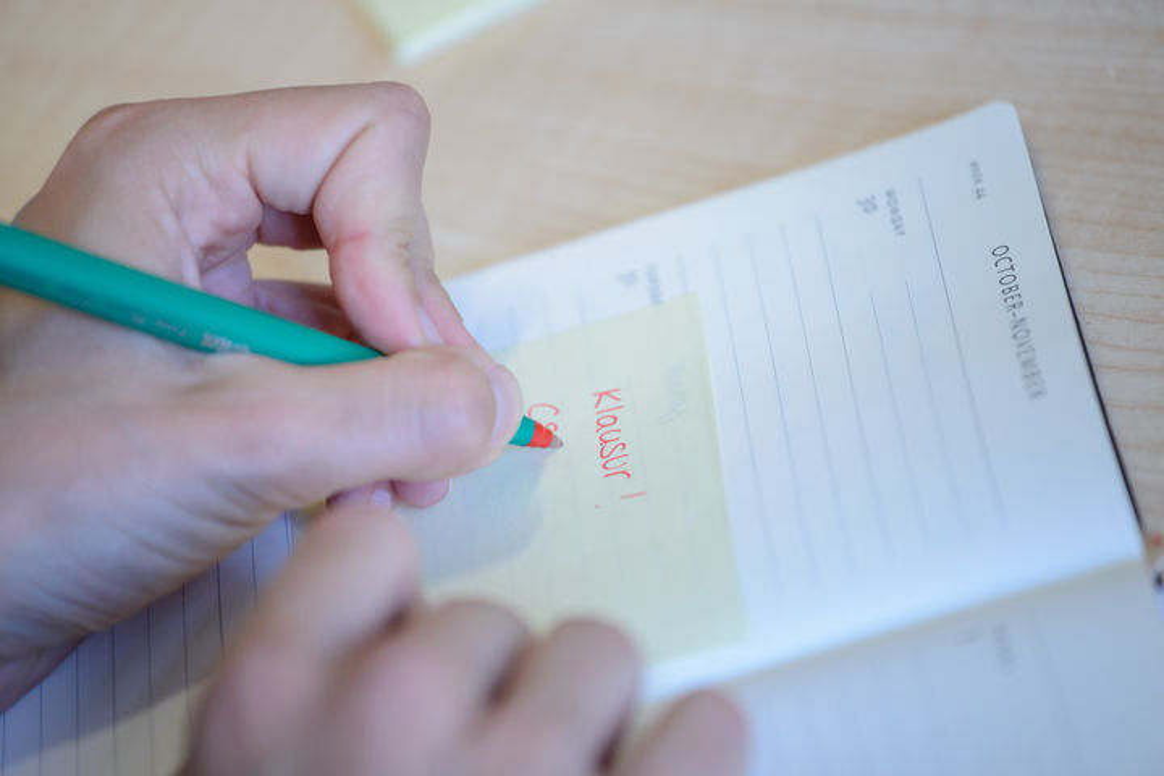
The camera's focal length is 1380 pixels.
<question>What's the straight distance from the white paper page located at (x=865, y=380) over to the yellow sticky note located at (x=603, y=490), in m? Roughly is fine.</question>
<answer>0.06 m</answer>
<question>Estimate the camera's range to the white paper page located at (x=865, y=380). In m, please. Roughly is fine.</question>
<answer>0.28 m</answer>
<question>Say which is more distant from the camera: the yellow sticky note located at (x=603, y=490) or the surface at (x=623, y=131).</question>
<answer>the surface at (x=623, y=131)</answer>
<question>In this picture, how far from the camera is the surface at (x=1098, y=311), in m? Roughly is fine.</question>
<answer>0.29 m</answer>
<question>What depth does the camera see the surface at (x=181, y=223) at, in m? Roughly is fine.</question>
<answer>0.30 m</answer>
<question>distance from camera to the surface at (x=817, y=563), in m? Roughly is fine.</question>
<answer>0.27 m</answer>
